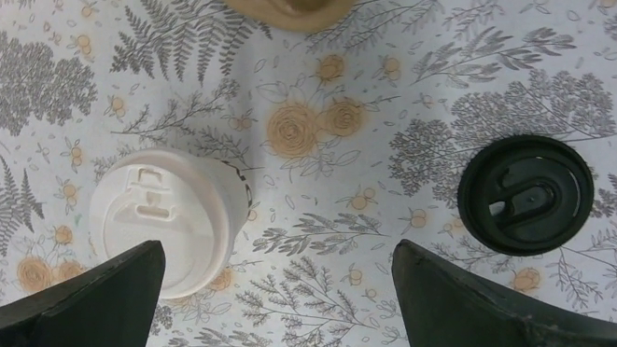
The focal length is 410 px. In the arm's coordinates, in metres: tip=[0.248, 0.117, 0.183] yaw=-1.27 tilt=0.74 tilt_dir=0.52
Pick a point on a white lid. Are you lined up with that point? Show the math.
White lid: at (149, 207)
Where the gripper would land if it went straight down: (322, 186)
Offset right in the picture ~ -0.085 m
Offset up in the picture ~ 0.001 m
Picture right, in the arm's axes = (cos(yaw), sin(yaw)) = (cos(-1.27), sin(-1.27)) = (0.296, -0.955)
Picture up, in the arm's axes = (-sin(yaw), cos(yaw)) = (0.955, 0.296)
Move = offset right * picture right + offset up * picture up = -0.085 * (0.296, -0.955) + 0.001 * (0.955, 0.296) = (-0.024, 0.081) m
New position = tip + move = (0.248, 0.117) + (-0.024, 0.081) = (0.224, 0.198) m
Distance to move = sqrt((-0.024)**2 + 0.081**2) = 0.084 m
Lined up (within 0.02 m)? 0.084 >= 0.02, so no
